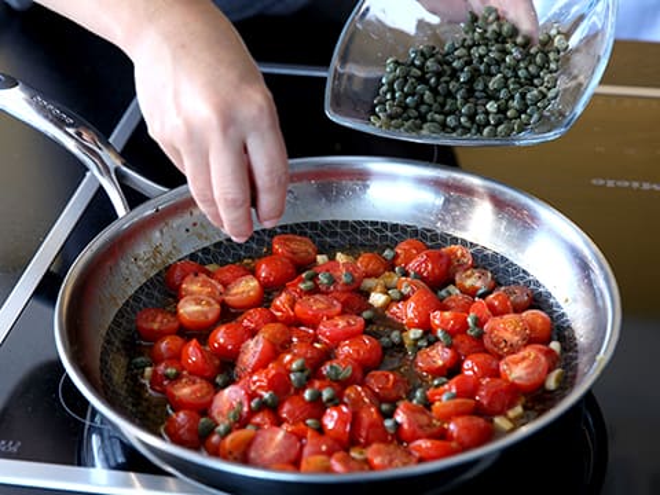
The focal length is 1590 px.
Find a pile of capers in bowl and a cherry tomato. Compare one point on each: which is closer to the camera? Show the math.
Pile of capers in bowl: pixel (473, 81), depth ≈ 93.6 cm
Cherry tomato: pixel (274, 447), depth ≈ 72.4 cm
Comparison: 72.4 < 93.6
Answer: cherry tomato
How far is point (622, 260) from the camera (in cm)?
87.9
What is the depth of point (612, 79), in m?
1.020
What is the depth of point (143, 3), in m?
0.754
